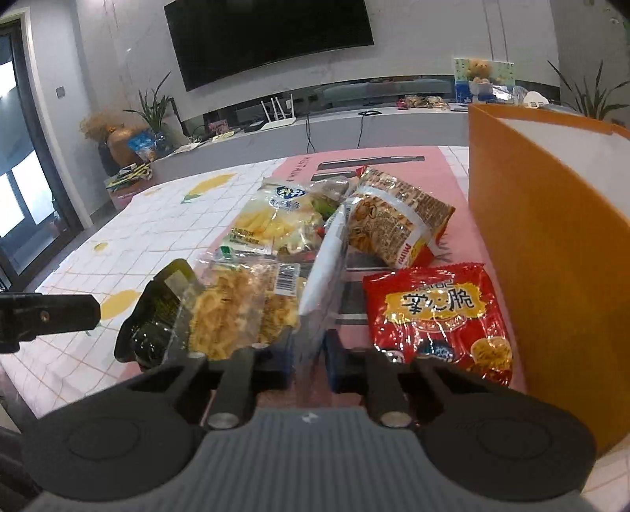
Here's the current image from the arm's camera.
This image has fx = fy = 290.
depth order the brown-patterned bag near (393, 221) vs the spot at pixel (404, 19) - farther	the spot at pixel (404, 19)
